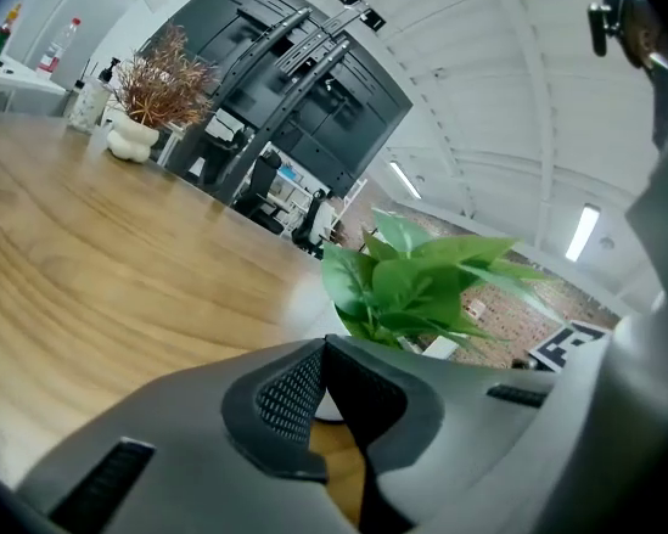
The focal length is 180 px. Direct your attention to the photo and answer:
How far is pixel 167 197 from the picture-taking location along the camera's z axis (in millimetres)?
243

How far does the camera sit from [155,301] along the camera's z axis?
113 mm

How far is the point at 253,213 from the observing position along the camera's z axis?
1.82 m

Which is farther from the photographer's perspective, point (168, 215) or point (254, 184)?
point (254, 184)

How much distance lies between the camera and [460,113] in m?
1.66

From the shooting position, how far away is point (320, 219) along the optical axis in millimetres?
2482

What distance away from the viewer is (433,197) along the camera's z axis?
13.525ft

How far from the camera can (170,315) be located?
0.12m

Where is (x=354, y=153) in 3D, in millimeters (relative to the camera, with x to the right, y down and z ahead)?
(105, -538, 782)

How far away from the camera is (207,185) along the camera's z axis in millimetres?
1345

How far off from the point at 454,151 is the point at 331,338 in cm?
356.1

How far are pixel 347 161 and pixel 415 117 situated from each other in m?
2.57

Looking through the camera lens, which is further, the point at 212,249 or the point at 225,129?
the point at 225,129

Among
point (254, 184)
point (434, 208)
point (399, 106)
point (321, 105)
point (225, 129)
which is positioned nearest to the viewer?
point (321, 105)

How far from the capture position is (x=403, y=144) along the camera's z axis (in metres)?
3.03

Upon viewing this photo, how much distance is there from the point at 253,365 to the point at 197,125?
722mm

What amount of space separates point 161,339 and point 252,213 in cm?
196.7

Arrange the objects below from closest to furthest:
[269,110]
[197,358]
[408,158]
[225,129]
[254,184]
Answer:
1. [197,358]
2. [269,110]
3. [225,129]
4. [254,184]
5. [408,158]

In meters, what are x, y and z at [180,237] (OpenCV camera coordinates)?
(-0.205, -0.036, 0.198)

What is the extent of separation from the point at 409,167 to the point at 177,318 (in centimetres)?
457.0

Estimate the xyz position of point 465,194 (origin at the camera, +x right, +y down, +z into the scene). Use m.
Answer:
(2.639, -1.395, 3.087)

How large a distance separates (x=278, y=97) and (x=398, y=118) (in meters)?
0.64
